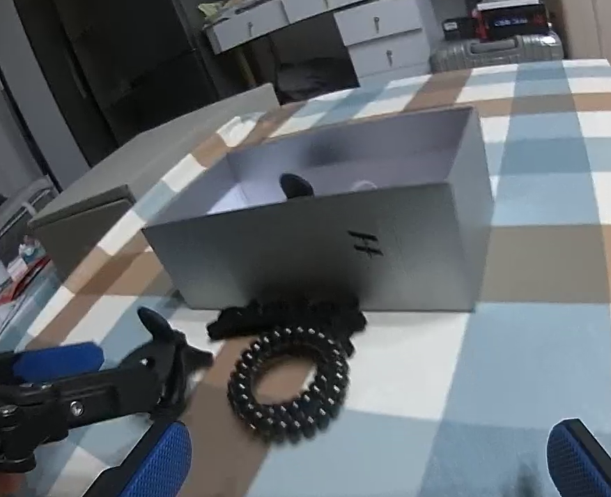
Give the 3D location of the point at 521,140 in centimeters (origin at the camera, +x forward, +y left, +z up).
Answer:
(30.3, -16.7, 9.0)

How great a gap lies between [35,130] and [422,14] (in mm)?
2753

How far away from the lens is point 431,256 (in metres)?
0.170

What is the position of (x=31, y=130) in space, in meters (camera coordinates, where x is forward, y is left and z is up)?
(2.715, 2.119, 0.941)

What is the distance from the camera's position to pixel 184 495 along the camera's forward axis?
15.4 centimetres

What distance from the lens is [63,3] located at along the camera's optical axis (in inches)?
79.09

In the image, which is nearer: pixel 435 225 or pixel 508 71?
pixel 435 225

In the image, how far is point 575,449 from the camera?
78mm

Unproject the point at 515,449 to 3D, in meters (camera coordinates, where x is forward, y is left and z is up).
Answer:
(0.118, -0.068, -0.066)

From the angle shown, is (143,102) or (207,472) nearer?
(207,472)

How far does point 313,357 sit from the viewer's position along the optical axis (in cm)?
19.0

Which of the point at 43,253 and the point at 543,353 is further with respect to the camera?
the point at 43,253

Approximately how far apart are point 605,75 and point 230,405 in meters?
0.504

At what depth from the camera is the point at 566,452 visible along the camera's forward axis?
3.25 inches

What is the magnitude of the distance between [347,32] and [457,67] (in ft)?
1.731

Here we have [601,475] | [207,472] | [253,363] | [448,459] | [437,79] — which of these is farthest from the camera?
[437,79]

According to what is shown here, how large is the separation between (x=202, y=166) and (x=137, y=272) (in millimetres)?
243

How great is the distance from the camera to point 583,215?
20.1 cm

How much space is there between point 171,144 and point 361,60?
4.420 feet

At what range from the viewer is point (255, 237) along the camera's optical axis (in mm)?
207

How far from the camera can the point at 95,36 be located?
2081 mm

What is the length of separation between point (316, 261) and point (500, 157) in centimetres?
18.0

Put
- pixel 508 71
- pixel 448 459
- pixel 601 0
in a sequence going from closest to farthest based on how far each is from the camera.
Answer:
pixel 448 459 → pixel 508 71 → pixel 601 0
